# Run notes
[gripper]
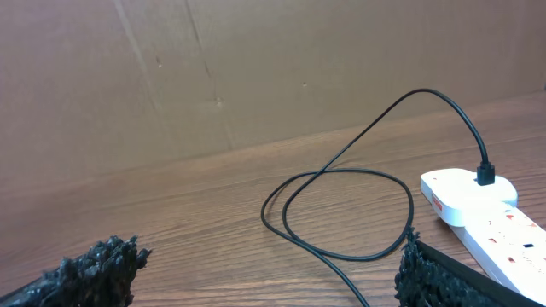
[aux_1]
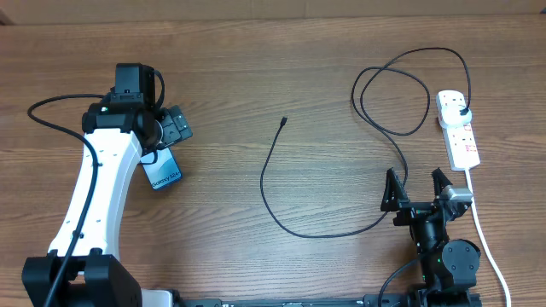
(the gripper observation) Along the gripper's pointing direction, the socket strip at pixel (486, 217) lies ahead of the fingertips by 0.151 meters.
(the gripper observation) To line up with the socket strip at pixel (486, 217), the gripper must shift right.
